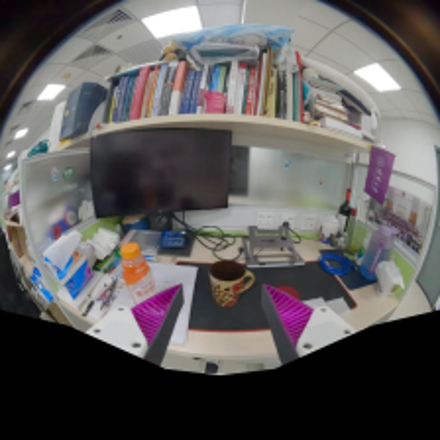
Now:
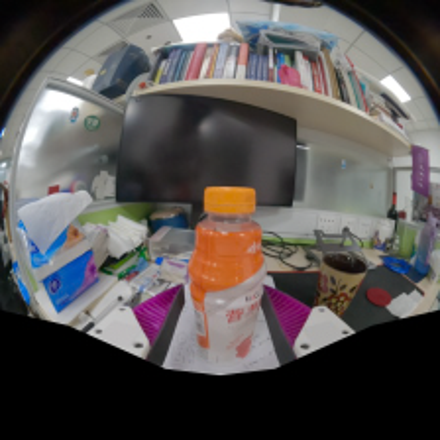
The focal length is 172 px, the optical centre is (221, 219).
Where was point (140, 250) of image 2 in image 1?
[115, 251]
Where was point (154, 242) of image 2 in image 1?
[124, 244]
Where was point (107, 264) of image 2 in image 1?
[96, 264]
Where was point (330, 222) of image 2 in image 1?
[269, 218]
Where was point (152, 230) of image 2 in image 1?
[124, 232]
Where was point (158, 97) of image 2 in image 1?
[111, 135]
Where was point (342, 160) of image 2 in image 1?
[286, 160]
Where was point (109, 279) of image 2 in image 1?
[98, 274]
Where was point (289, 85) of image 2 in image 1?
[212, 113]
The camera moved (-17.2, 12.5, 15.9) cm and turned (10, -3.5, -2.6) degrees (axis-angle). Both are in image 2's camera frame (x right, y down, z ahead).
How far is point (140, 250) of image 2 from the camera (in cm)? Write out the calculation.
Match in image 1: (115, 251)
Lens distortion: too large to triangulate
Estimated depth: about 41.8 cm
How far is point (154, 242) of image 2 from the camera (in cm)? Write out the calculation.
Match in image 1: (124, 244)
Lens distortion: too large to triangulate
Estimated depth: about 41.5 cm
